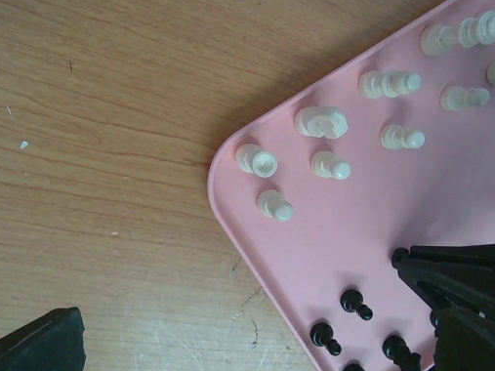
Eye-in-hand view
Question: How far left or right, up or down, and forward or back must the fingertips move to reach the black pawn at pixel x=322, y=333?
Answer: Right by 41 mm, down by 115 mm, forward by 115 mm.

Question: I need the distance between the fingertips and the pink tray at pixel x=434, y=194.
Answer: 208 mm.

